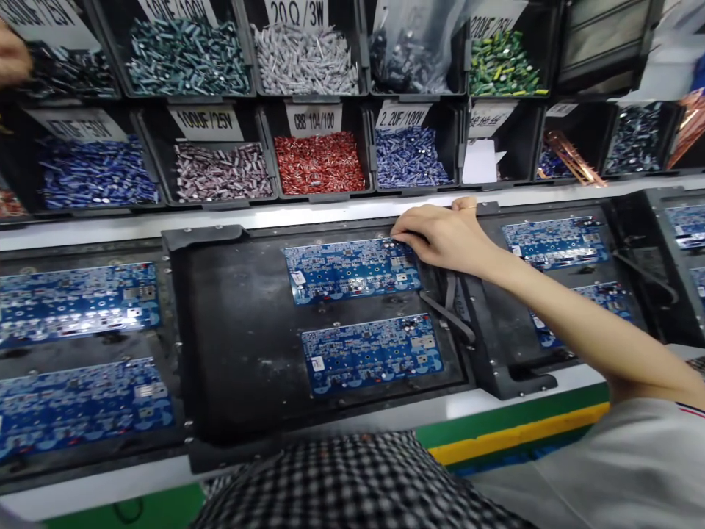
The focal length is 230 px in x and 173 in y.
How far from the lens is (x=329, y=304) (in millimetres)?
278

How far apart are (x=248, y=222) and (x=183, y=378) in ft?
0.734

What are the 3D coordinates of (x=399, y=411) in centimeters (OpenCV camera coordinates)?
(5.5, 23.1, 27.2)

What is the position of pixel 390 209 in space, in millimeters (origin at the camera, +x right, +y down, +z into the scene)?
(53, -102, 323)

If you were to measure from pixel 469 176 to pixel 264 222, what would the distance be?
313 millimetres

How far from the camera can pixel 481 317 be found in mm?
262

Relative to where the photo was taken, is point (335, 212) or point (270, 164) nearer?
point (270, 164)

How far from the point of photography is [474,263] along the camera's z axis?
0.232m

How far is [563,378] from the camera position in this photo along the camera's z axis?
303 millimetres

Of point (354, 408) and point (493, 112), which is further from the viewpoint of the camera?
point (493, 112)

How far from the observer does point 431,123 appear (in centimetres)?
31.8

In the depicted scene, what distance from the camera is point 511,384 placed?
0.256 m

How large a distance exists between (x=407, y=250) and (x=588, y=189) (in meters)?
0.315

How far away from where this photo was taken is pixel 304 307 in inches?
10.81

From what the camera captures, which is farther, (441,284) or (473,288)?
(441,284)

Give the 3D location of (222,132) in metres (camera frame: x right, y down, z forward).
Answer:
(-0.156, -0.209, 0.273)

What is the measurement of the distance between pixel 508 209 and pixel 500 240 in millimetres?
57

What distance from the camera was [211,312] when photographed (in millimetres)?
258

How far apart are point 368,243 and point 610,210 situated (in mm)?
393

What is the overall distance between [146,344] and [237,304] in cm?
10.8

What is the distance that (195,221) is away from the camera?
26.5 centimetres
